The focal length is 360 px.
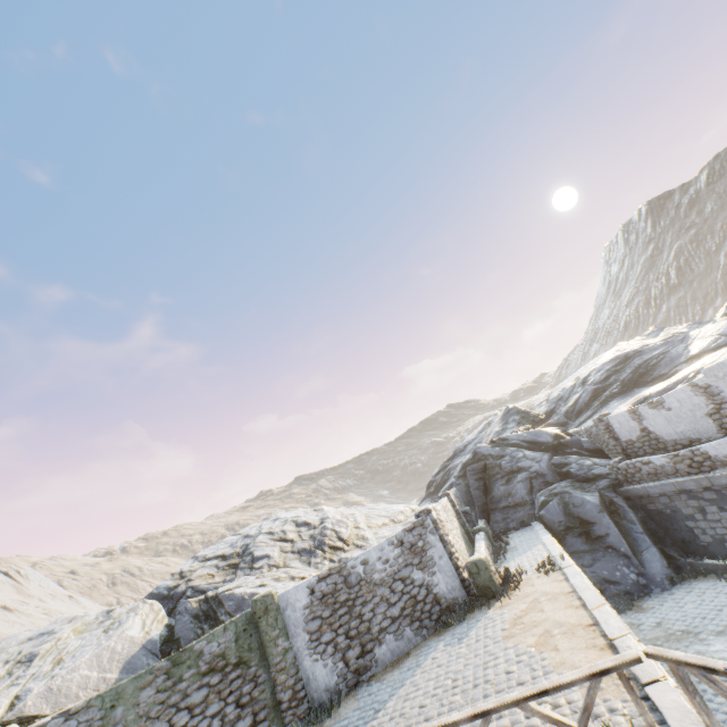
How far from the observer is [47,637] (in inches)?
508

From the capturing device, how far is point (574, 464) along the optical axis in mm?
18969

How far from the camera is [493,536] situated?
19344 millimetres

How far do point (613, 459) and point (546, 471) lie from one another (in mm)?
3041

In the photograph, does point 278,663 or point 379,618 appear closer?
point 278,663

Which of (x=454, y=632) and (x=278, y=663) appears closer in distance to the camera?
(x=278, y=663)

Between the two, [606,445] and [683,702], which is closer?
[683,702]

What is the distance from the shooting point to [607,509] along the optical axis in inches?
657

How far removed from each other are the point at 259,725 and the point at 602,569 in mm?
13991

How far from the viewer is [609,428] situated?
17.8 meters

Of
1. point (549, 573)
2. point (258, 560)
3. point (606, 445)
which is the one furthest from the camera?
point (606, 445)

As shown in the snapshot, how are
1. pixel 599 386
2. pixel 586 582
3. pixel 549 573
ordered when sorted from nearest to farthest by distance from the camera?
pixel 586 582
pixel 549 573
pixel 599 386

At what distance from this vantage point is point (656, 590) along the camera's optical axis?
14117mm

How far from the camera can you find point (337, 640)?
10.5 metres

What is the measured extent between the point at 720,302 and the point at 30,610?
12239cm

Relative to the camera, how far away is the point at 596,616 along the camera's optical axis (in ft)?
24.7

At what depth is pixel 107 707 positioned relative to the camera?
8.83 meters

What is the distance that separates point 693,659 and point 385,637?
30.0 feet

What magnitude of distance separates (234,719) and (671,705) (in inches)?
383

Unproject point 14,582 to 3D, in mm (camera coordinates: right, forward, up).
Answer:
(-53662, 55844, -33594)

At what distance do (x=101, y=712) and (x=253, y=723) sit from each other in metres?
3.63

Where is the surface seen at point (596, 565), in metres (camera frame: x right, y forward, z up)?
(9.88, 15.38, -8.53)

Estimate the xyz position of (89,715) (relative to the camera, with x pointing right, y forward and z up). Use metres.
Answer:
(-6.56, 8.70, -8.41)
